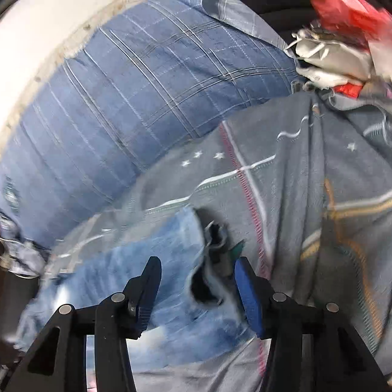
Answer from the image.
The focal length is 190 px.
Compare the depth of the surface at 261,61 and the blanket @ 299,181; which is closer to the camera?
blanket @ 299,181
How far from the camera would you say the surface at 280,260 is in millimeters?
159
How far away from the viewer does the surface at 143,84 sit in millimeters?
364
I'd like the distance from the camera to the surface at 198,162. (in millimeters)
328
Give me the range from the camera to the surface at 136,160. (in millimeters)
446
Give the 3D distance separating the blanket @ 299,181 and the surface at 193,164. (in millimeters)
192
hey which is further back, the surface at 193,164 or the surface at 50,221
surface at 50,221
